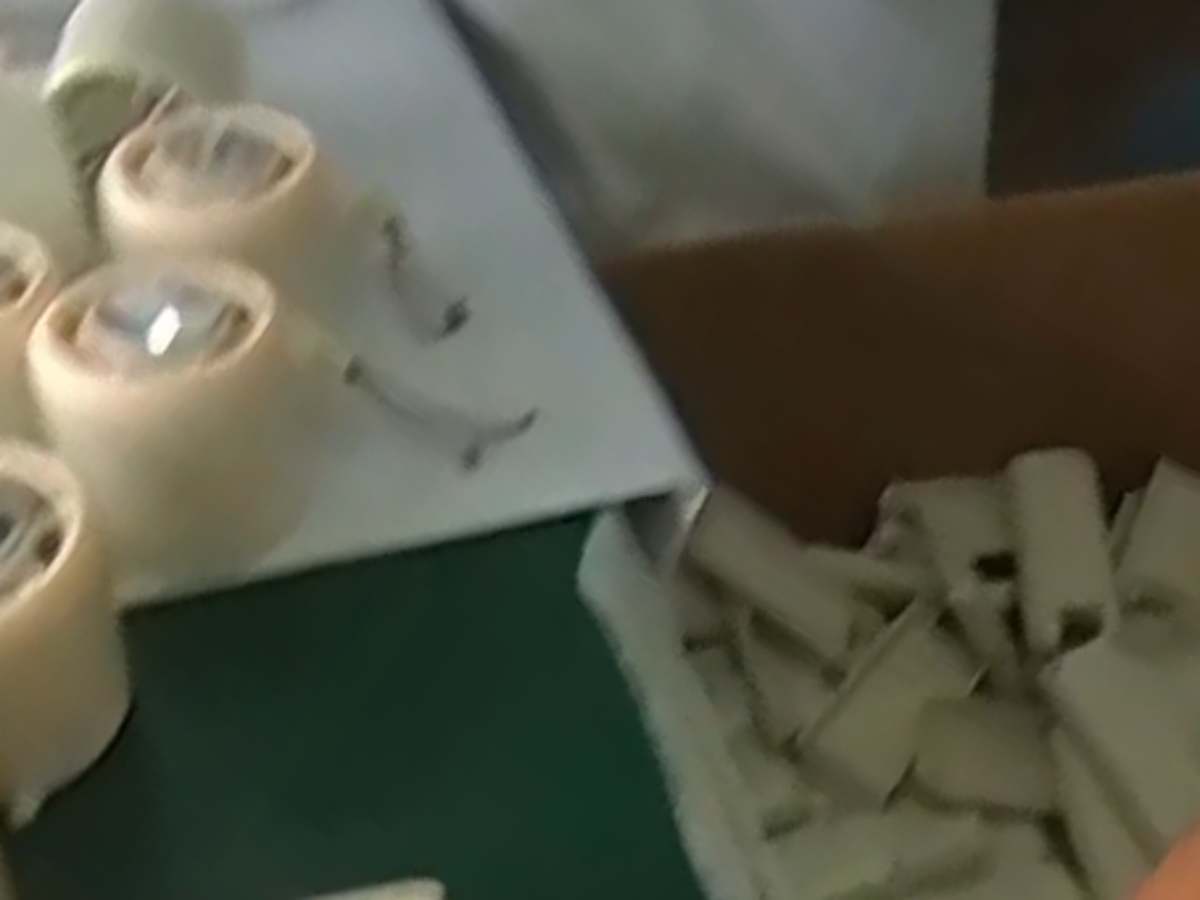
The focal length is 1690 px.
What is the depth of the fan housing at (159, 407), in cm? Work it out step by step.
Edge pixels: (179, 258), (179, 591)
Actual span ≈ 7.8 cm
Span in pixels = 591 − 258 = 333 px
Depth = focal length × actual span / span in pixels = 1690 × 7.8 / 333 = 39.6 cm
